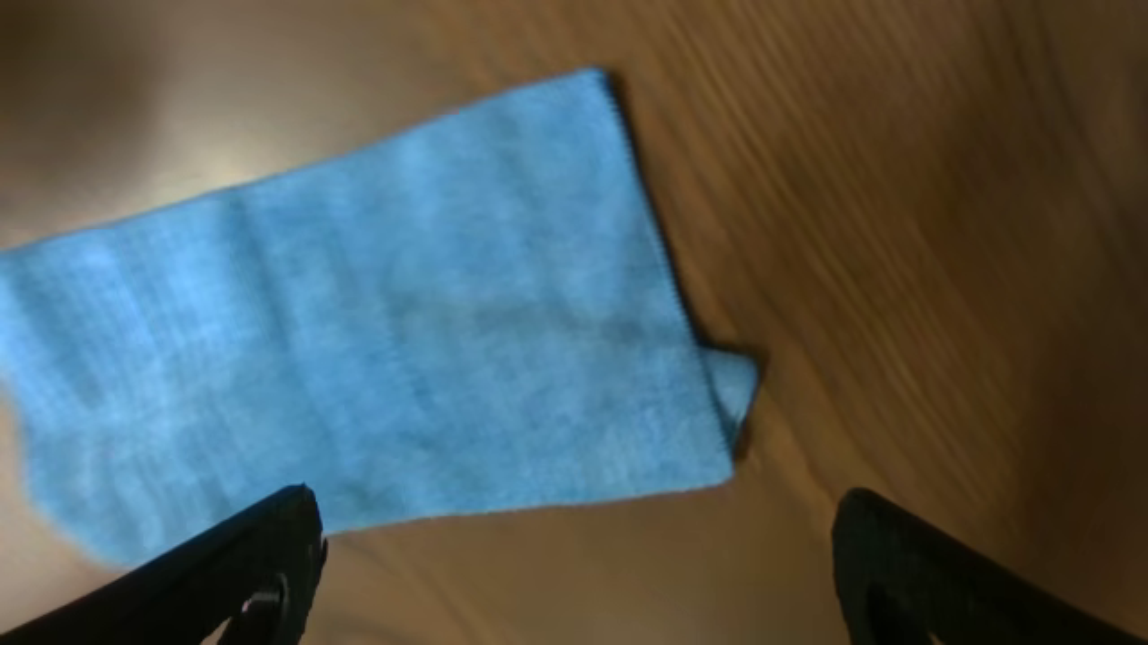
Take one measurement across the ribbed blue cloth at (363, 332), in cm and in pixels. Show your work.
True size ~ 17.2 cm
Endpoints: (317, 163), (415, 517)
Size in pixels = sqrt((415 - 317)**2 + (517 - 163)**2) = 367 px
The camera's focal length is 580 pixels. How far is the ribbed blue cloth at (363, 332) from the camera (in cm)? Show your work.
Depth = focal length * true size / size in pixels = 580 * 17.2 / 367 = 27.2 cm
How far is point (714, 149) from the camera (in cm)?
25.4
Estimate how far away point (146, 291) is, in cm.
25.8
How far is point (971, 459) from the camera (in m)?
0.293
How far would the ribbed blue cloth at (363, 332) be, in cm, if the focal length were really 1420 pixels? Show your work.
Depth = focal length * true size / size in pixels = 1420 * 17.2 / 367 = 66.6 cm
